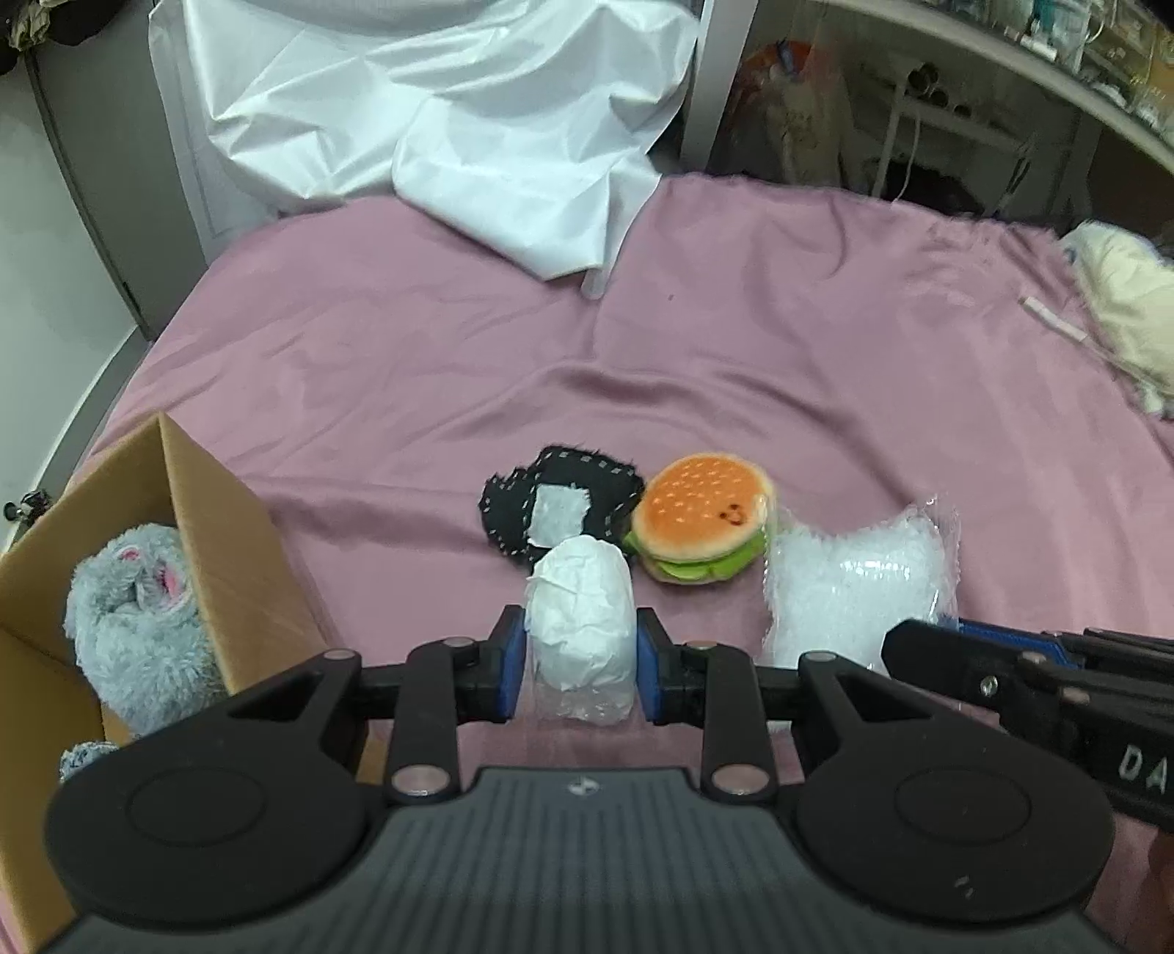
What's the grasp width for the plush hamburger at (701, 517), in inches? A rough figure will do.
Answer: The plush hamburger at (701, 517): about 2 in.
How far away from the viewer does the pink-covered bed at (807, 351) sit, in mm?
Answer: Estimated at 276 mm.
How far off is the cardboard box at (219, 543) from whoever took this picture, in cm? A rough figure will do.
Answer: Depth: 15 cm.
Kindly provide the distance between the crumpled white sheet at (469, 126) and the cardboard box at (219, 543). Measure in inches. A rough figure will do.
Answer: Straight line: 19 in.
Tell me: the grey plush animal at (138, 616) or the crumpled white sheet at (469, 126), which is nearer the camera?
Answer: Should be the grey plush animal.
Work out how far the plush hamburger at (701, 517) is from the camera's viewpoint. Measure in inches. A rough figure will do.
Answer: I'd say 8 in.
